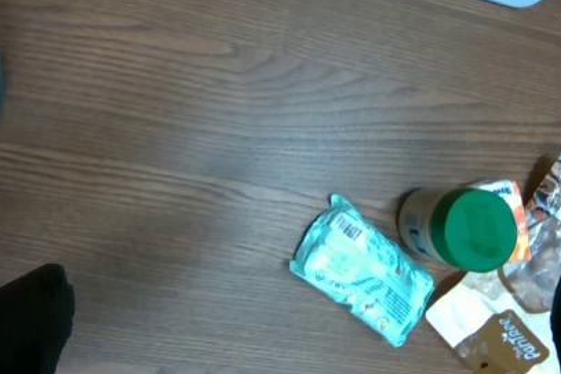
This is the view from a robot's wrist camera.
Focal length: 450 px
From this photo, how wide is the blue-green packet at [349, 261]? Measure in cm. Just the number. 6.8
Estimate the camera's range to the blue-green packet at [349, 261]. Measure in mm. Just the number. 390
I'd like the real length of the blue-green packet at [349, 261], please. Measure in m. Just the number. 0.120
